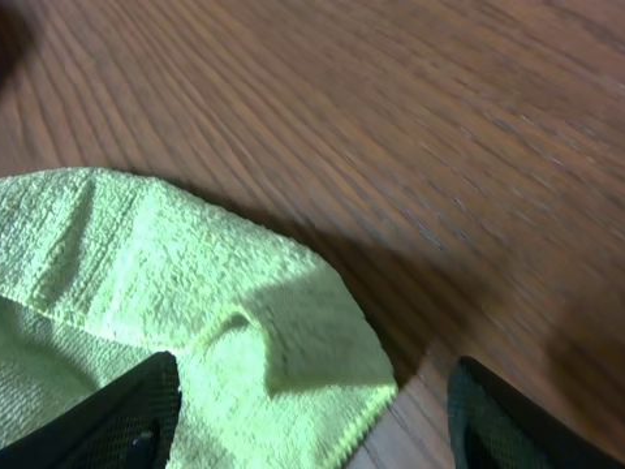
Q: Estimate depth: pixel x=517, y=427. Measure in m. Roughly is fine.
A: Looks like 0.06 metres.
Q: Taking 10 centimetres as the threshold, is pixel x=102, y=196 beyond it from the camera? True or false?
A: True
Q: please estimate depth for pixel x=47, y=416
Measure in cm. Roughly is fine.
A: Somewhere near 15 centimetres.
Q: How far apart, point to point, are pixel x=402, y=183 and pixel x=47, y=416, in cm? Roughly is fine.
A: roughly 15 centimetres
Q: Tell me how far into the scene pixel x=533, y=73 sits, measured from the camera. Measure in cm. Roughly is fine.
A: 13 centimetres or so.
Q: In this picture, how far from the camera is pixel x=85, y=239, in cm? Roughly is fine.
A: I'd say 18 centimetres.
